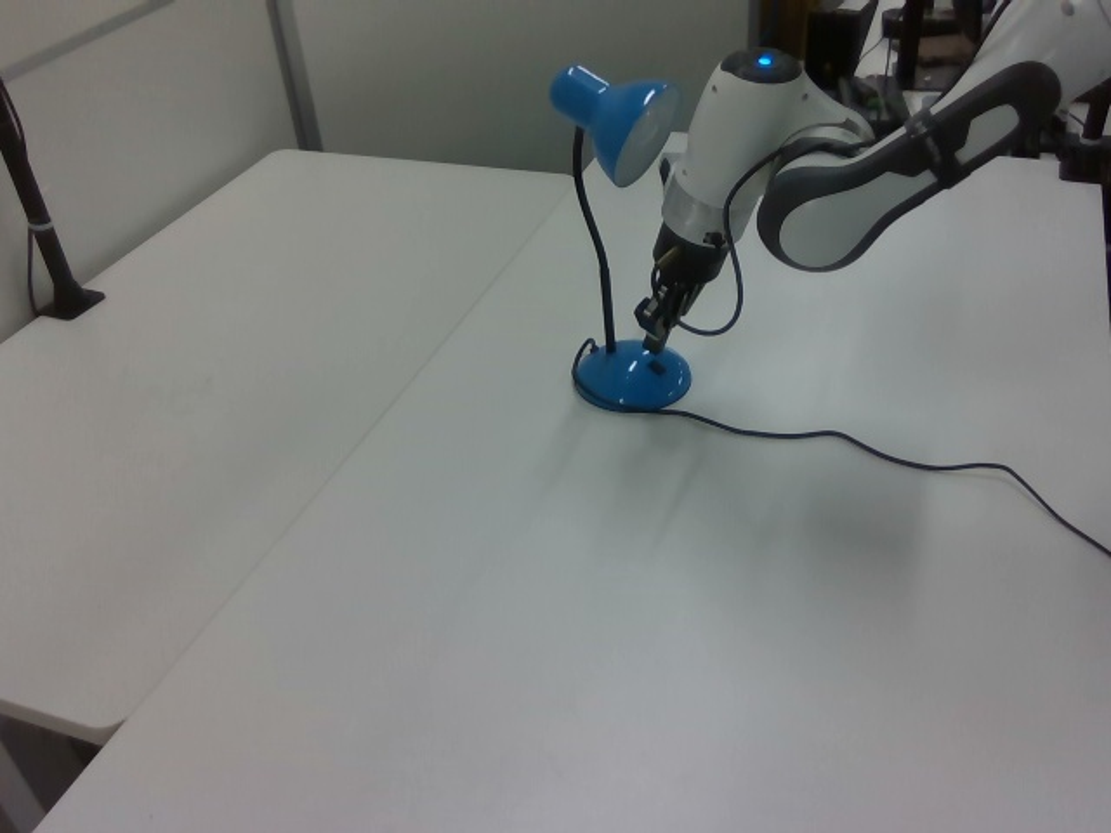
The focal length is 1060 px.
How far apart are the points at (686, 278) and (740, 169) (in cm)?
14.2
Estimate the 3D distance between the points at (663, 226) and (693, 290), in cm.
9.3
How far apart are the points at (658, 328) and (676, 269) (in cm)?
7.8
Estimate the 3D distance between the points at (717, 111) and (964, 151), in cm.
21.7
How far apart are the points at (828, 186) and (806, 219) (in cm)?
3.2
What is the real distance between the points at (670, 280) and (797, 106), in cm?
22.1
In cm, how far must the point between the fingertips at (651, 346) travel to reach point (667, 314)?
6.8
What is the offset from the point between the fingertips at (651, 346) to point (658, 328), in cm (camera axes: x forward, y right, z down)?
-7.3, 0.1, -1.4
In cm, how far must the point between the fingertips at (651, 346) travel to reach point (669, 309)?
8.1
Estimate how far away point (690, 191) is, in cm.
101.7
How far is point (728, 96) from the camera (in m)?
0.941
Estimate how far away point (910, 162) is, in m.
0.866
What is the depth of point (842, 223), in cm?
89.9
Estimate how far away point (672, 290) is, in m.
1.099
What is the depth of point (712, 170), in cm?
98.9
